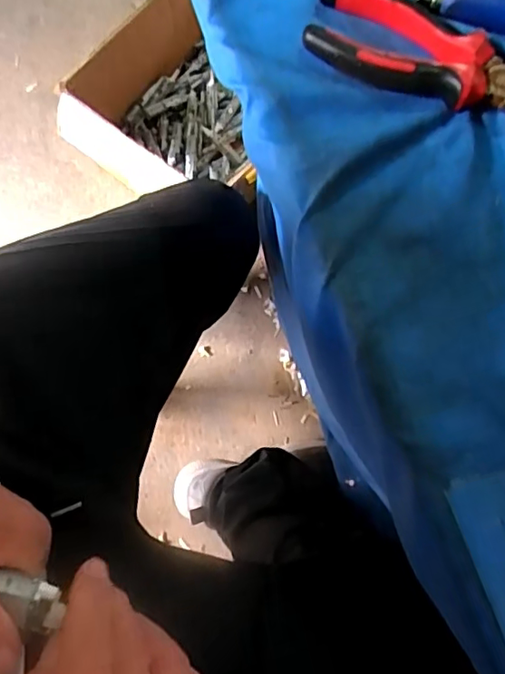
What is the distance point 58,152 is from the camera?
994 millimetres

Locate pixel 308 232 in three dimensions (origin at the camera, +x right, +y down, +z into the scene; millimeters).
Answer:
(31, -56, 291)

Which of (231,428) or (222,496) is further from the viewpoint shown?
(231,428)

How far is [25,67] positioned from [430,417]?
1056mm

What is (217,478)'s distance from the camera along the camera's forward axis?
77.7 cm

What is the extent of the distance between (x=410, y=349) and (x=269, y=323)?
659mm

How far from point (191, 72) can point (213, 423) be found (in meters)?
0.630

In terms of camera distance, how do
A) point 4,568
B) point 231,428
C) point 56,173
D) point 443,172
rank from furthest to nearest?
point 56,173
point 231,428
point 443,172
point 4,568

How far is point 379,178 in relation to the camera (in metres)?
0.294

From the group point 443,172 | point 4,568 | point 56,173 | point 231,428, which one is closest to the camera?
point 4,568

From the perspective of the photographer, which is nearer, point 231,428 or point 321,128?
point 321,128

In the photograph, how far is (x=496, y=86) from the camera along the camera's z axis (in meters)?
0.294

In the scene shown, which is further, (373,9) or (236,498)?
(236,498)

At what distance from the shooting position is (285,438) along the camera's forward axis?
0.895 metres

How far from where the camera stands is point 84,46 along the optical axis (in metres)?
1.015

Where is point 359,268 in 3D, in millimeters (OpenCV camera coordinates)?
(56, -35, 280)

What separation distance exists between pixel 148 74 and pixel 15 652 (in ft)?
2.964

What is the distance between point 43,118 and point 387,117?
871 mm

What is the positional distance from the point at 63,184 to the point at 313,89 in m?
0.807

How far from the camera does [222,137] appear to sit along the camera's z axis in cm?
95.6

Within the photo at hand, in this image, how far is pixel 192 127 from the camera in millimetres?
953

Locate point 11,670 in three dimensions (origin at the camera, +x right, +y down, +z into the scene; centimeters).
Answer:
(-9.7, 13.4, 23.3)

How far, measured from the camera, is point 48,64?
1.009m
